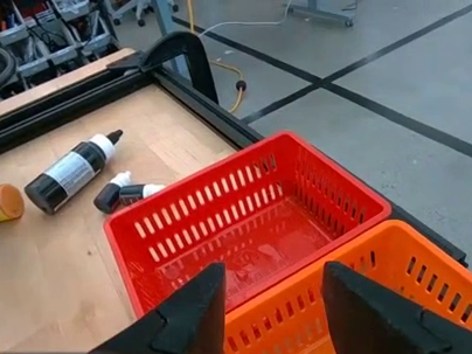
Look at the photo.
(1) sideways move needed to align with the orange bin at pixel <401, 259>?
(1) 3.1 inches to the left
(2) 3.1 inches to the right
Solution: (2) 3.1 inches to the right
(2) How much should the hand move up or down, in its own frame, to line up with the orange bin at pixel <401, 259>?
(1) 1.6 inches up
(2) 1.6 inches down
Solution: (2) 1.6 inches down
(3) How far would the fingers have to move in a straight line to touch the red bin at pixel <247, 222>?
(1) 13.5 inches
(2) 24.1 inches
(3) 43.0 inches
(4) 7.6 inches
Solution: (4) 7.6 inches
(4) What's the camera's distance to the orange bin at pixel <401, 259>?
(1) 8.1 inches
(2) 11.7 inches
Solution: (1) 8.1 inches
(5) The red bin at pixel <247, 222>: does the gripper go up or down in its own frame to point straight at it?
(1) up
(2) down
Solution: (2) down
